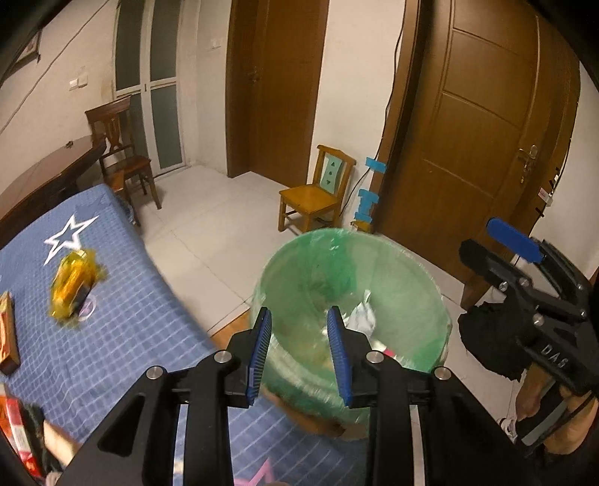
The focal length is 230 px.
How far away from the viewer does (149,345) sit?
17.5cm

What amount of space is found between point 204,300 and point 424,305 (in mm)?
977

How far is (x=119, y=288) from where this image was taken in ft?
0.701

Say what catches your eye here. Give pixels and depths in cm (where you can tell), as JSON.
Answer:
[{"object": "yellow wrapper", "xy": [73, 284]}, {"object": "bench", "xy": [123, 322], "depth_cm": 18.5}, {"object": "orange box", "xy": [7, 332]}]

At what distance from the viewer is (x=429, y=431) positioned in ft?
0.153

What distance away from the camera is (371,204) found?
3.933 feet

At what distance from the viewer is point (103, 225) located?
28.9cm

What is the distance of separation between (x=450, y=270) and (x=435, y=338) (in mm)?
1344

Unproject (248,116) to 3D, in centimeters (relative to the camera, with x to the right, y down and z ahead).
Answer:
(-44.1, -117.3, 166.9)

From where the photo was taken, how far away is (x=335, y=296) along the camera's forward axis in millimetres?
392

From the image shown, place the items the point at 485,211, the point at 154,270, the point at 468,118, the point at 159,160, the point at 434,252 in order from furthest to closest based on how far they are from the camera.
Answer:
the point at 159,160 > the point at 434,252 > the point at 485,211 > the point at 468,118 > the point at 154,270

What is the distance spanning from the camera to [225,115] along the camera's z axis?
1.557 m

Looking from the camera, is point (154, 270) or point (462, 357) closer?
point (154, 270)

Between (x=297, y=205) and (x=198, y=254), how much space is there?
2.033ft

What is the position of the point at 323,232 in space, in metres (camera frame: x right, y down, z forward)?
(0.034, -0.031, 0.325)

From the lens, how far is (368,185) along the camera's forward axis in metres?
1.174

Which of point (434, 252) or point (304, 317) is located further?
point (434, 252)

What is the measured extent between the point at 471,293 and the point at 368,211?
79.6 centimetres
